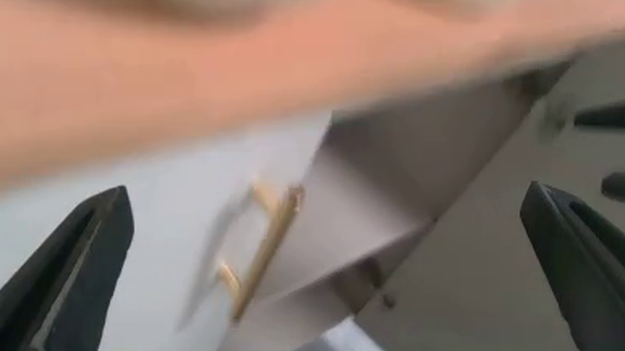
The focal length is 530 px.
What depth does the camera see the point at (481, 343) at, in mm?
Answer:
798 mm
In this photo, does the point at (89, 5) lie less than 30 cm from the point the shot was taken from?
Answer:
yes
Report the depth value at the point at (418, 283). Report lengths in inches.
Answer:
33.4 in
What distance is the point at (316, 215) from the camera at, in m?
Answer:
0.684 m
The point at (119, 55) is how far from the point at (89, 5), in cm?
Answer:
3.2 cm
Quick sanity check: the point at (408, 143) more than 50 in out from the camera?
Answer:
no
